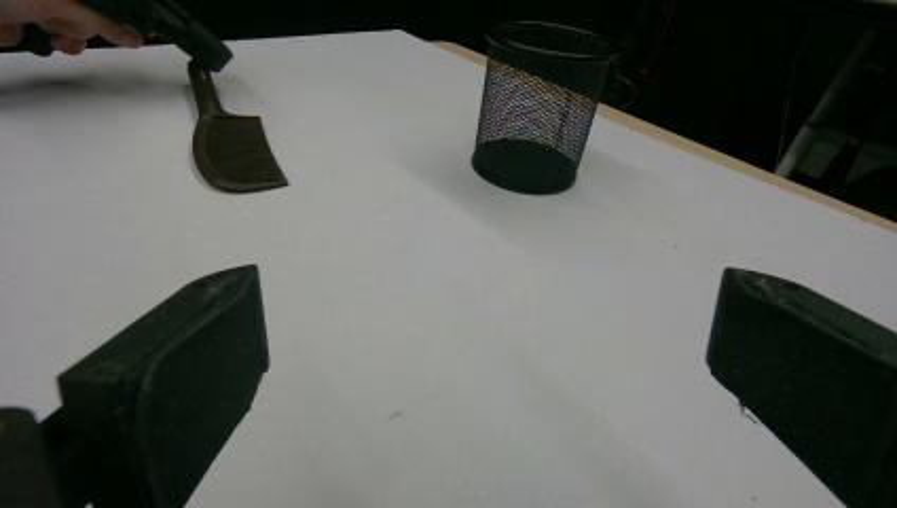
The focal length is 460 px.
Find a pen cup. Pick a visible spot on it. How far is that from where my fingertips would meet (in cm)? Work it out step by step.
Where the fingertips would meet: pixel (483, 288), depth ≈ 11.2 cm
Pen cup: pixel (538, 104), depth ≈ 29.4 cm
Ahead = object depth - fingertip depth = 29.4 - 11.2 = 18.2 cm
Right of the fingertips ≈ 5.0 cm
Down from the fingertips ≈ -10.5 cm
Total distance = √(ahead² + right² + down²) = √(18.2² + 5.0² + (-10.5)²) = 21.6 cm
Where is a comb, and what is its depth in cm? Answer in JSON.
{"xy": [227, 149], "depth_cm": 32.6}
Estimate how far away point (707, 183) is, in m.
0.38
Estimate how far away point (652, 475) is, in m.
0.17
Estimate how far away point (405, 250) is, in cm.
26.4
